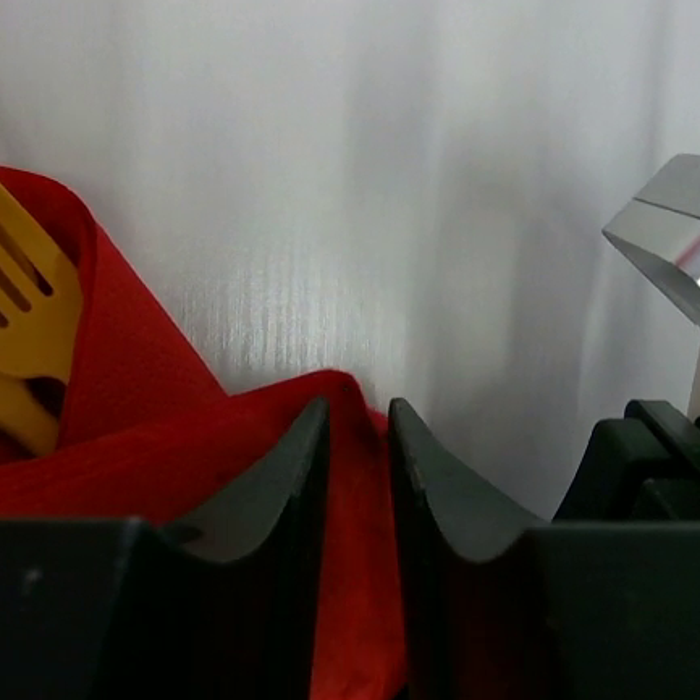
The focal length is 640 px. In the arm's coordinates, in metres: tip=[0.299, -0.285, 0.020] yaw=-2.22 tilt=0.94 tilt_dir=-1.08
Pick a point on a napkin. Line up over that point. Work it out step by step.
Napkin: pixel (154, 437)
Where the gripper would land: (355, 420)
Offset right in the image ~ -0.050 m
Offset up in the image ~ 0.005 m, after correcting for the viewing angle (in raw pixels, the point is below the landing spot)
Image right, in the arm's axes = (cos(yaw), sin(yaw)) = (cos(-2.22), sin(-2.22)) = (-0.605, -0.797)
Image up, in the arm's axes = (-sin(yaw), cos(yaw)) = (0.797, -0.605)
Move = offset right * image right + offset up * image up = -0.050 * (-0.605, -0.797) + 0.005 * (0.797, -0.605) = (0.034, 0.037) m
New position = tip + move = (0.299, -0.285) + (0.034, 0.037) = (0.333, -0.248) m
Distance to move = sqrt(0.034**2 + 0.037**2) = 0.050 m
Lined up before the move (within 0.02 m)? 0.050 >= 0.02, so no
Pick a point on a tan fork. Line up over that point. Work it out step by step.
Tan fork: pixel (18, 322)
Where the gripper would land: (355, 420)
Offset right in the image ~ -0.070 m
Offset up in the image ~ 0.024 m
Image right, in the arm's axes = (cos(yaw), sin(yaw)) = (cos(-2.22), sin(-2.22)) = (-0.605, -0.797)
Image up, in the arm's axes = (-sin(yaw), cos(yaw)) = (0.797, -0.605)
Move = offset right * image right + offset up * image up = -0.070 * (-0.605, -0.797) + 0.024 * (0.797, -0.605) = (0.061, 0.041) m
New position = tip + move = (0.299, -0.285) + (0.061, 0.041) = (0.360, -0.244) m
Distance to move = sqrt(0.061**2 + 0.041**2) = 0.073 m
Lined up before the move (within 0.02 m)? 0.073 >= 0.02, so no
